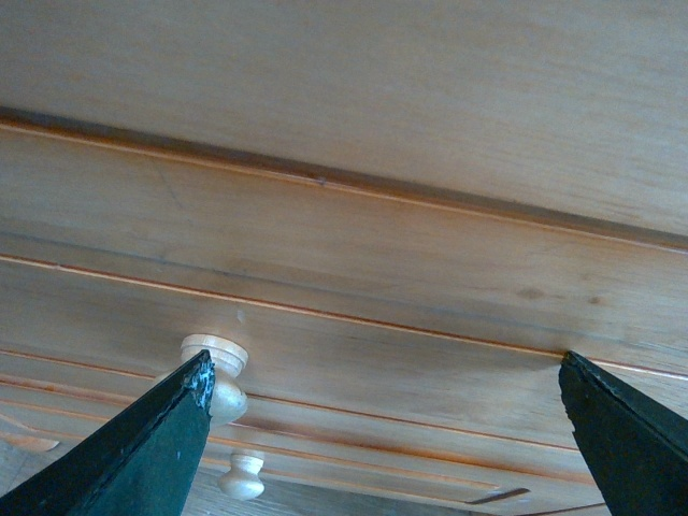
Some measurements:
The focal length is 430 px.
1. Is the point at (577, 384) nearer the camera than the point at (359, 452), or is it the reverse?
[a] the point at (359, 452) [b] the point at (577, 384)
b
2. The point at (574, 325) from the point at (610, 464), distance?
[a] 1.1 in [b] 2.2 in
a
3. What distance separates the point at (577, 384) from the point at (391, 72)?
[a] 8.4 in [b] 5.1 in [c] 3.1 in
c
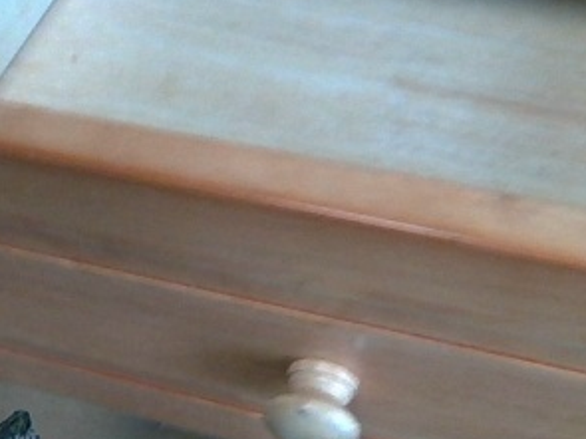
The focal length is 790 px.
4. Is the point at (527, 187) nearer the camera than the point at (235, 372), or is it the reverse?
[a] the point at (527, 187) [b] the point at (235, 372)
b
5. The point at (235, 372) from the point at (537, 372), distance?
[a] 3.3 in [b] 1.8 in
a
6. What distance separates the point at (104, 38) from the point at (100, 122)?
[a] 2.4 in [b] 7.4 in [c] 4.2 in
b
